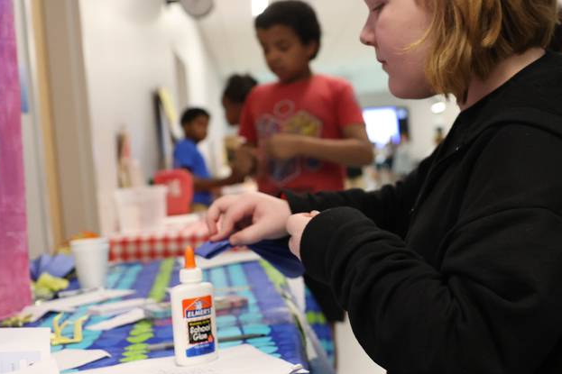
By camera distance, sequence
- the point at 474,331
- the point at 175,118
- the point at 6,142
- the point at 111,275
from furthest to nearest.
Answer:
the point at 175,118 > the point at 111,275 > the point at 6,142 > the point at 474,331

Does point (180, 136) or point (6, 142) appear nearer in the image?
point (6, 142)

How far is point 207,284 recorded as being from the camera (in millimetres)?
1023

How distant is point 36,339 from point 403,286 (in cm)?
63

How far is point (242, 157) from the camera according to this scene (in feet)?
9.29

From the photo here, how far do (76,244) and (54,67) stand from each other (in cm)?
184

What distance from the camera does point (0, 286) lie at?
57.5 inches

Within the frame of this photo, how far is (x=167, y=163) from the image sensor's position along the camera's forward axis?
5.88 m

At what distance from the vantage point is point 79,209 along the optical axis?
11.4ft

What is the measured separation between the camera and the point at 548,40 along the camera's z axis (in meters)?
0.92

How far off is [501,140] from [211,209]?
54 centimetres

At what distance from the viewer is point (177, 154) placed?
17.4ft

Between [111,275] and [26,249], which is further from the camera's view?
[111,275]

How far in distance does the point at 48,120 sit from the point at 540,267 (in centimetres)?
302

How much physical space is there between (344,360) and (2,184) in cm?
279

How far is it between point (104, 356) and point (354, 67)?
14.7m

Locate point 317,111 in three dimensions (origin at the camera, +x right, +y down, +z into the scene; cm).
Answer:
(13, -25, 265)

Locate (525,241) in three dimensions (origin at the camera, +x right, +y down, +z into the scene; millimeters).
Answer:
(214, 48, 665)

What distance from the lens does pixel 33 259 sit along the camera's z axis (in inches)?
91.6

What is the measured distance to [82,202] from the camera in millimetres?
3468

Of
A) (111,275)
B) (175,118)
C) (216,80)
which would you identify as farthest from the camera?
(216,80)

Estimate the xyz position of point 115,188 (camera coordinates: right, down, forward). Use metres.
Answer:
(-0.81, 0.01, 3.90)

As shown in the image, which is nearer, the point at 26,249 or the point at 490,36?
the point at 490,36
